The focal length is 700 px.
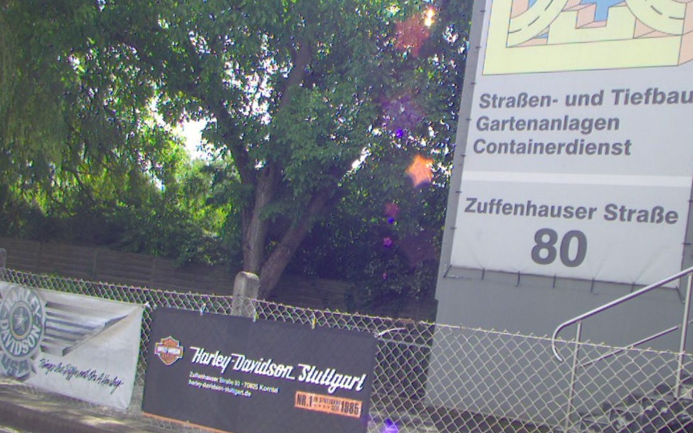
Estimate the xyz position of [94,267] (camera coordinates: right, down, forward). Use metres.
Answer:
(-6.75, 1.34, 19.20)

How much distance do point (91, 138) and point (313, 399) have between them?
1912 centimetres

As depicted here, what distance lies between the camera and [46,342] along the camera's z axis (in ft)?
19.6

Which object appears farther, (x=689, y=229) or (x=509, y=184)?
(x=509, y=184)

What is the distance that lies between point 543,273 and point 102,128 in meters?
16.1

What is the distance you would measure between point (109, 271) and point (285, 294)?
16.5 feet

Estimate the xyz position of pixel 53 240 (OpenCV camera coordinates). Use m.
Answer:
(-8.66, 0.72, 21.28)

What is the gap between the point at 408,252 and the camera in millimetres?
17876

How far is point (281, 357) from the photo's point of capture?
465 cm

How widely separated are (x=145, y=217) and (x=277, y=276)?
5.12 metres

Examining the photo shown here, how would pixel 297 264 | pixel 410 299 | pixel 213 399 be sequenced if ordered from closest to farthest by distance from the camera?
1. pixel 213 399
2. pixel 410 299
3. pixel 297 264

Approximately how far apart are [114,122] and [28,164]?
16.4 feet

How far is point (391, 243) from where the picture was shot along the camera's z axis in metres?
17.6

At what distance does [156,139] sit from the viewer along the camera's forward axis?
22941 millimetres

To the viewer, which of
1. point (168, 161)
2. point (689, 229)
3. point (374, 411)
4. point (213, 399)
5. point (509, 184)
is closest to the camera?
point (374, 411)

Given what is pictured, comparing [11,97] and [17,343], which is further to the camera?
[11,97]

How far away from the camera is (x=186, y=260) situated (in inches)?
705

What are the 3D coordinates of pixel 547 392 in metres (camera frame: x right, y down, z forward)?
(2.59, 2.17, 8.74)

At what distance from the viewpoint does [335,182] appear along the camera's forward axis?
580 inches

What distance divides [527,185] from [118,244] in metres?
14.4

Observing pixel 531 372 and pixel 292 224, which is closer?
pixel 531 372

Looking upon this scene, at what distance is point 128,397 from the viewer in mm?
5321

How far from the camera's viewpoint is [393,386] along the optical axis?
414 cm
